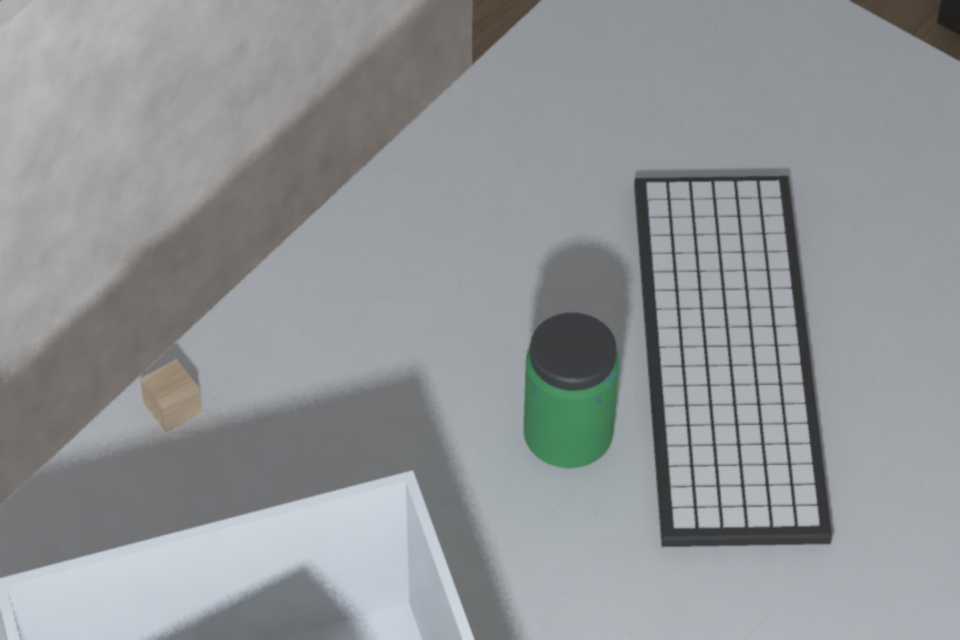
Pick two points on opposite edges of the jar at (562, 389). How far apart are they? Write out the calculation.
Real size ≈ 6.9 cm
Endpoints: (525, 388), (616, 391)
Size in pixels = √((616 − 525)² + (391 − 388)²) = 91 px
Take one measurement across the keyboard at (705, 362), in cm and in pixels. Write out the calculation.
Real size ≈ 13.0 cm
Endpoints: (648, 367), (809, 355)
Size in pixels = √((809 − 648)² + (367 − 355)²) = 161 px
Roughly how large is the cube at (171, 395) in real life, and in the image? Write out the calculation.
Real size ≈ 4.6 cm
Endpoints: (157, 369), (185, 420)
Size in pixels = √((185 − 157)² + (420 − 369)²) = 58 px
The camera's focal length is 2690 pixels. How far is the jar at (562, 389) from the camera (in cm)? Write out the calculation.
Distance from the camera = focal length × real size ÷ size in pixels = 2690 × 6.9 ÷ 91 = 204.0 cm
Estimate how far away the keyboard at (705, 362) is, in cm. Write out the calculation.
Distance from the camera = focal length × real size ÷ size in pixels = 2690 × 13.0 ÷ 161 = 217.2 cm
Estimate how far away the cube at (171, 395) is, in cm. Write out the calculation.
Distance from the camera = focal length × real size ÷ size in pixels = 2690 × 4.6 ÷ 58 = 213.3 cm
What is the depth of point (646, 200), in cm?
224.9
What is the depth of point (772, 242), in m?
2.22
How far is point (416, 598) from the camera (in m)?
1.99
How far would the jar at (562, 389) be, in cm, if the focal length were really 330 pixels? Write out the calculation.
Distance from the camera = focal length × real size ÷ size in pixels = 330 × 6.9 ÷ 91 = 25.0 cm
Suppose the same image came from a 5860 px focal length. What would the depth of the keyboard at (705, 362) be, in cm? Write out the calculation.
Distance from the camera = focal length × real size ÷ size in pixels = 5860 × 13.0 ÷ 161 = 473.2 cm
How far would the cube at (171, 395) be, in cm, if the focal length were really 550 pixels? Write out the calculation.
Distance from the camera = focal length × real size ÷ size in pixels = 550 × 4.6 ÷ 58 = 43.6 cm
